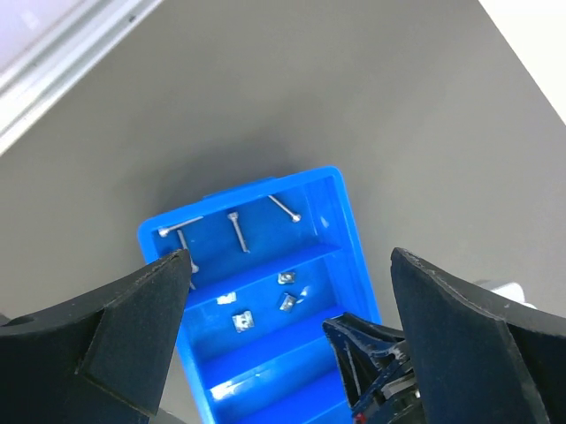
camera depth of pixel (126, 291): 10 cm
the screws at (237, 231) observed depth: 39 cm
pixel (401, 20) observed depth: 47 cm
depth to the tray at (351, 231): 35 cm
range offset pixel (550, 79) behind pixel (339, 26): 11 cm
the nuts at (241, 321) depth estimate: 39 cm
pixel (532, 158) z-depth: 57 cm
